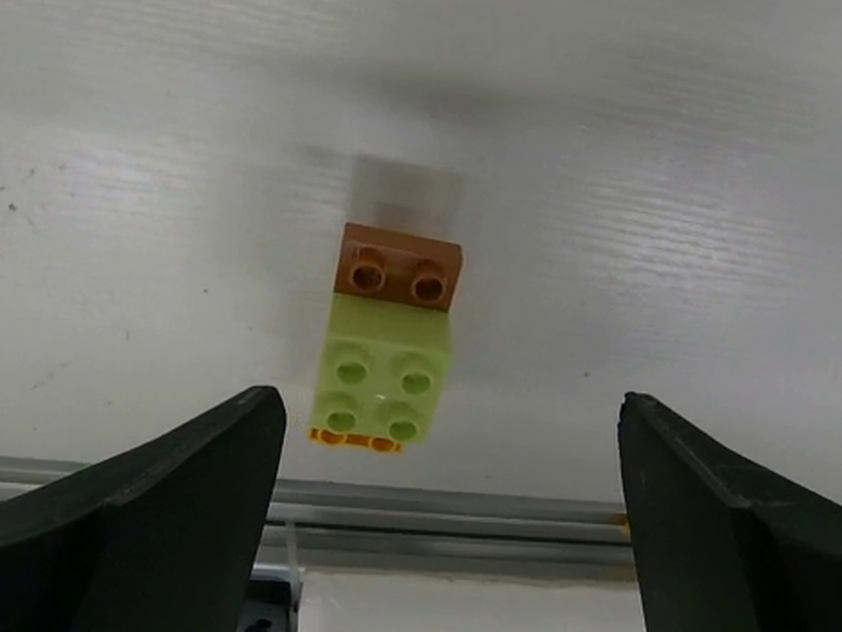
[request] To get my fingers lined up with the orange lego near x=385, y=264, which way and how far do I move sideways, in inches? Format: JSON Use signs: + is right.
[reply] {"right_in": -0.6}
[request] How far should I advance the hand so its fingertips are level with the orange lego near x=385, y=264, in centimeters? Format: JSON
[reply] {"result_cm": 4.5}
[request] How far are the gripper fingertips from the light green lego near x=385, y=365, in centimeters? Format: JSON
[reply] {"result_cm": 3.1}
